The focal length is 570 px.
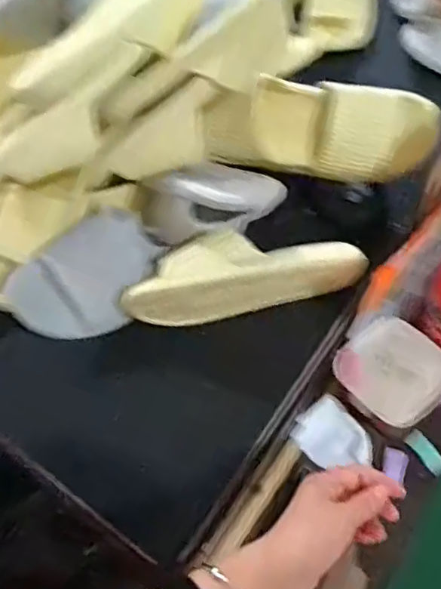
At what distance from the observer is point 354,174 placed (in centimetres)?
67.0

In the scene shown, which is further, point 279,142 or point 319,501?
point 279,142

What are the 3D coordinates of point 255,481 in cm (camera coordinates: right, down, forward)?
(4.0, 21.1, 65.3)

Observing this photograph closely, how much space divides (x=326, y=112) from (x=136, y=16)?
0.229 meters

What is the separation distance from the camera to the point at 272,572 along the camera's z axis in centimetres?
39.8

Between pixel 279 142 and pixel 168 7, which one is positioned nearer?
pixel 168 7

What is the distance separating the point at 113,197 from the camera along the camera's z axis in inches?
26.60

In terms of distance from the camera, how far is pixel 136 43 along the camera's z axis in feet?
1.833

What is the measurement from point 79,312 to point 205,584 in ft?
1.123

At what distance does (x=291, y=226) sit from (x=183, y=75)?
28.0cm

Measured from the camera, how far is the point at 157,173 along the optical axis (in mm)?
615

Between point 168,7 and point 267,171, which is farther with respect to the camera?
point 267,171

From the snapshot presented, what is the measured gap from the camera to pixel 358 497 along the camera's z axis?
1.482 ft

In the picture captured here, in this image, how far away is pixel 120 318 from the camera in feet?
2.134

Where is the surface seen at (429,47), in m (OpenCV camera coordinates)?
(0.306, -0.361, 0.811)

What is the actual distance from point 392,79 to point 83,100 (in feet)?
1.622

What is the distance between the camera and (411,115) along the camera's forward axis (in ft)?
2.095

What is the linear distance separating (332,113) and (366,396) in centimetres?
31.9

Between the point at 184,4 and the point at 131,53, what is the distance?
0.075 meters

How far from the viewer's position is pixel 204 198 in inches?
21.17

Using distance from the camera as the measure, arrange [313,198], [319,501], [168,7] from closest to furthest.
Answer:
1. [319,501]
2. [168,7]
3. [313,198]

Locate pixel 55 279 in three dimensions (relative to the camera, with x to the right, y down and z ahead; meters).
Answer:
(-0.179, -0.017, 0.628)

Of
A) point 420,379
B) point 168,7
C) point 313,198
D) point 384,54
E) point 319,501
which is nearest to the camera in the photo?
point 319,501
